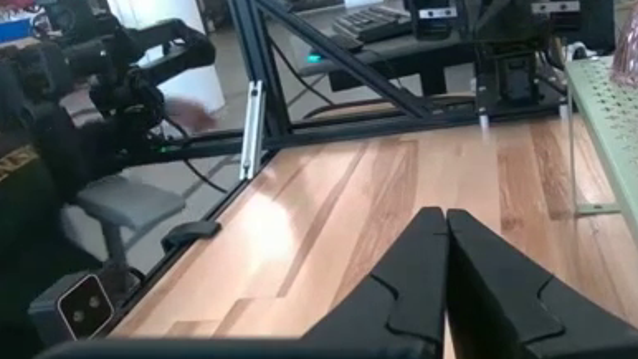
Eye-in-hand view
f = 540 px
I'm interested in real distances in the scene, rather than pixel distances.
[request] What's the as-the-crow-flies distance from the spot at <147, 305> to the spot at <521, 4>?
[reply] approximately 44.6 centimeters
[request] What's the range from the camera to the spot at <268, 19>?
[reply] approximately 82.7 centimeters
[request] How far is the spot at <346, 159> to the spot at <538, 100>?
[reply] approximately 27.3 centimeters
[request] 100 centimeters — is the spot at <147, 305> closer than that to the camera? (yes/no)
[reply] yes
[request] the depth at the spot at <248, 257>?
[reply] approximately 53.3 centimeters
